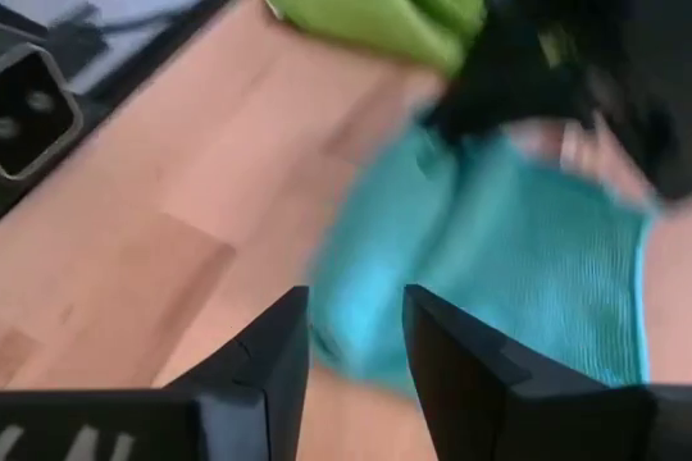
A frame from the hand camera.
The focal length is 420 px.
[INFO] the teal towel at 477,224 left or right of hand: Right
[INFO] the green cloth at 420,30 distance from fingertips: 0.202 metres
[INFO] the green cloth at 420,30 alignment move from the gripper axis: Right 0.051 metres, up 0.082 metres
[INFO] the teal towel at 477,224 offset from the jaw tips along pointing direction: 0.089 metres
